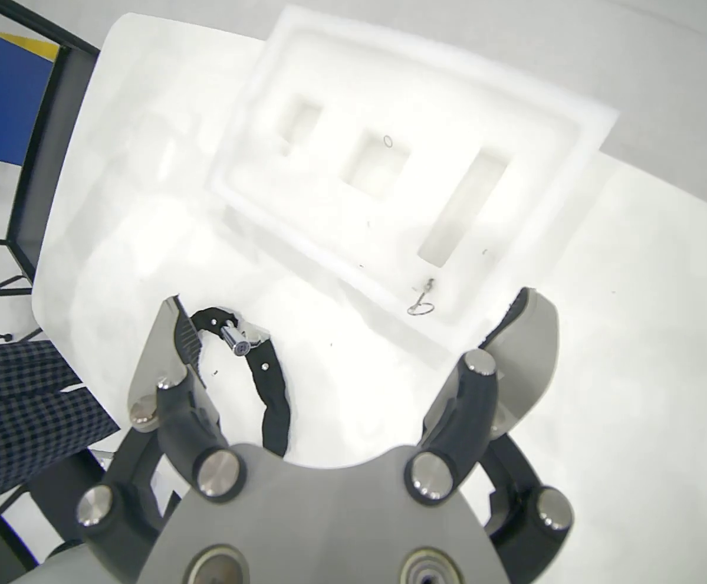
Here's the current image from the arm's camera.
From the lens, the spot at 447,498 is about 57 mm away.
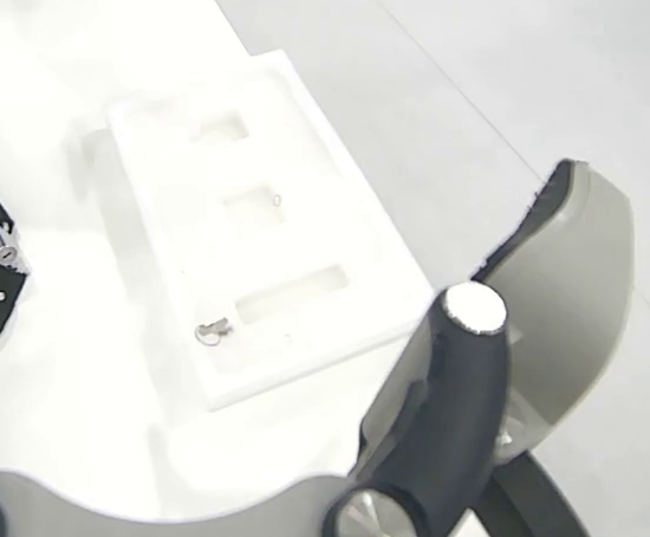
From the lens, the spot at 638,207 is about 1351 mm away.
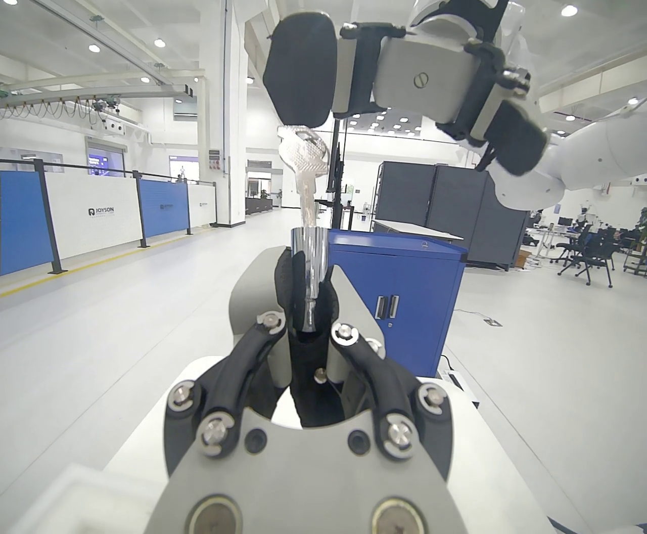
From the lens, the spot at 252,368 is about 78 mm away.
